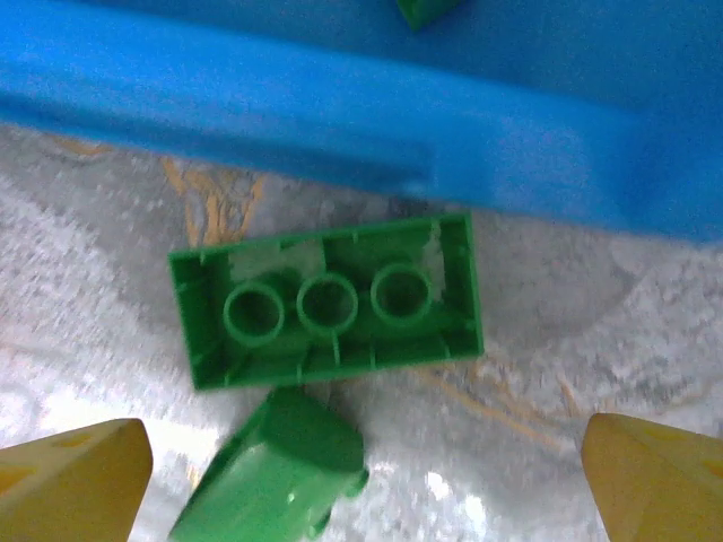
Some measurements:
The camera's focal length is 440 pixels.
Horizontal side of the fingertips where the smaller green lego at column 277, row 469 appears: left
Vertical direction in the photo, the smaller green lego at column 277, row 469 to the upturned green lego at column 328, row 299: up.
